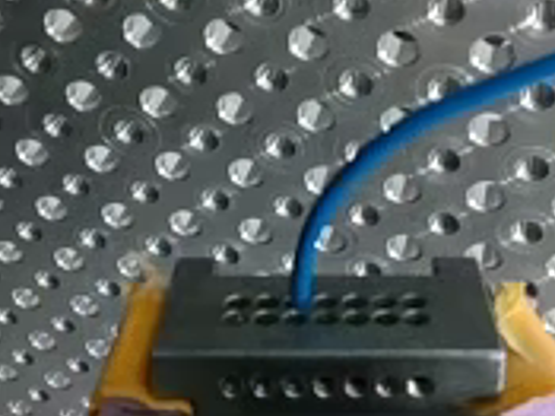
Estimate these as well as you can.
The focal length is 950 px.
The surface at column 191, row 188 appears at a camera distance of 25.0 centimetres.
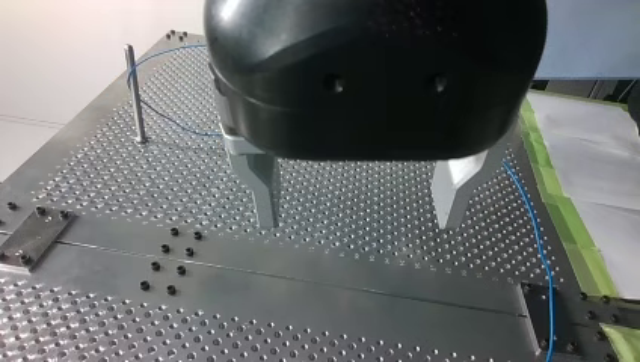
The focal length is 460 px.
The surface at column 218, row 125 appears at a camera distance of 80.7 centimetres.
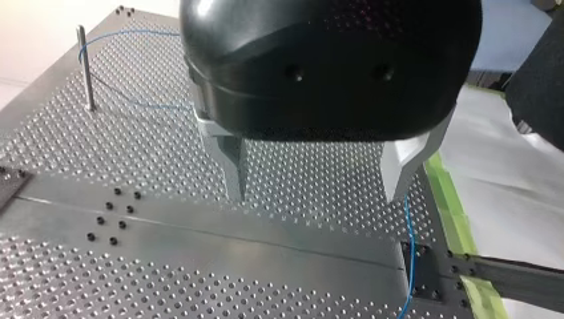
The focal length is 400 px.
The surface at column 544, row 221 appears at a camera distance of 76.8 centimetres.
